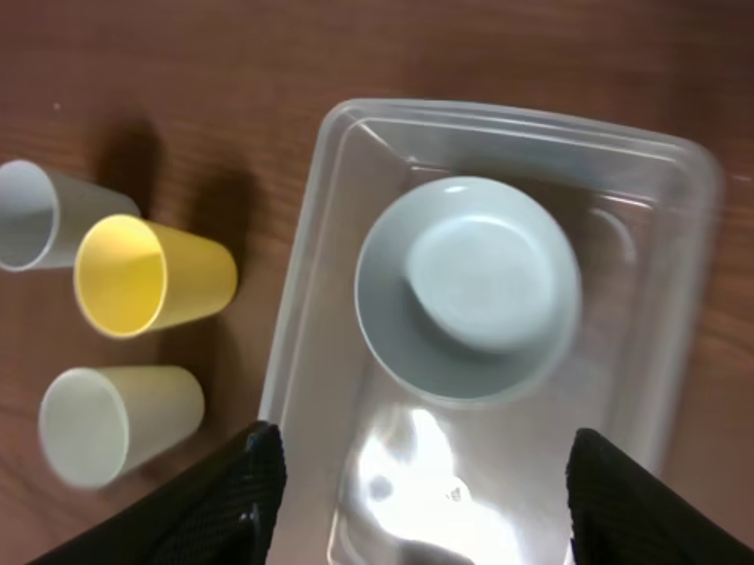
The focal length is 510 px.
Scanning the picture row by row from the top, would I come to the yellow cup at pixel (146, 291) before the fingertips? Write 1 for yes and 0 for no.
1

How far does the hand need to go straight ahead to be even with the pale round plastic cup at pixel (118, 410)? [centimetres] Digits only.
19.7

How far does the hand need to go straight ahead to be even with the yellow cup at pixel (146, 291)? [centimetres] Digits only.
24.1

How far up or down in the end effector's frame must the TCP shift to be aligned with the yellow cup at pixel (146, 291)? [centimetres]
8.0 down

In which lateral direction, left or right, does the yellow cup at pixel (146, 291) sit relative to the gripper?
left

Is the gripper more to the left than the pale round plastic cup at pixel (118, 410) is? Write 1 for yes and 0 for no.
0

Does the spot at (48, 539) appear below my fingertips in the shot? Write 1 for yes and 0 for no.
1

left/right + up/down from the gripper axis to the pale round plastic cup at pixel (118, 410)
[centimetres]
20.1 left; 14.7 down

